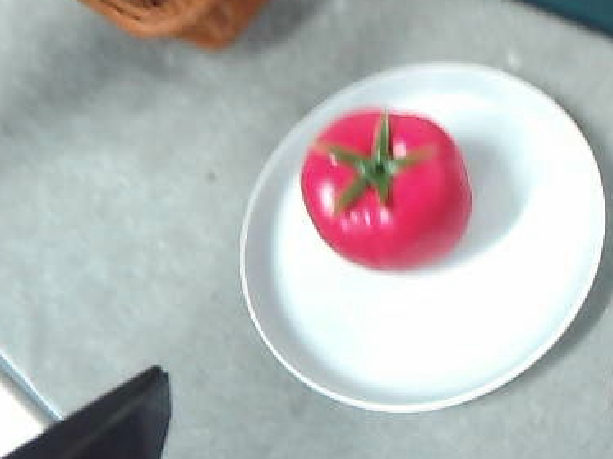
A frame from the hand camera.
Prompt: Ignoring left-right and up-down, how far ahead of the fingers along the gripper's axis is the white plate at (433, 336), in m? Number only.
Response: 0.202

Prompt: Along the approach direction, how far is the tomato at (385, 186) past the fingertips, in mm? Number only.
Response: 205

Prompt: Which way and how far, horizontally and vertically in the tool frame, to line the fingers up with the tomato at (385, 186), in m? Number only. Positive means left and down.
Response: (0.004, 0.037)

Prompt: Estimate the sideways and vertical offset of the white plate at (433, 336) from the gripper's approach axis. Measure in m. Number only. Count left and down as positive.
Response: (-0.019, 0.111)

